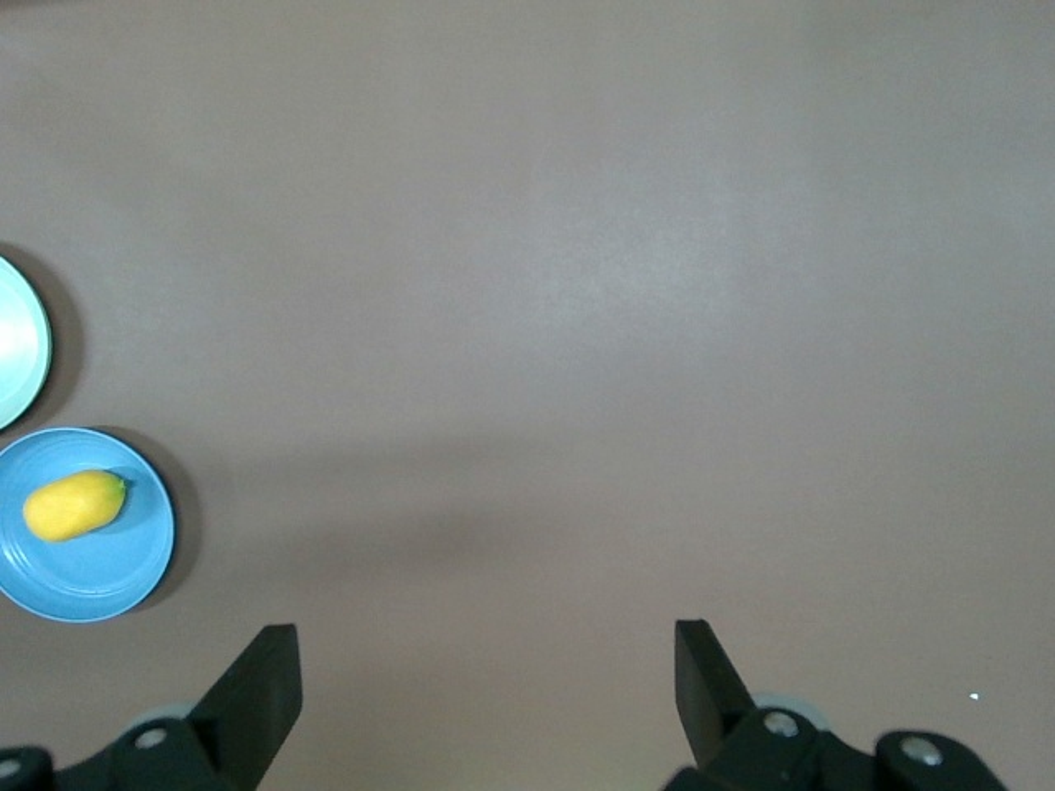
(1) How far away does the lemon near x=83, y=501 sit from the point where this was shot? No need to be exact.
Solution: About 591 millimeters
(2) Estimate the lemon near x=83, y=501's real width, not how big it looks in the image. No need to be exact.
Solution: About 53 millimeters
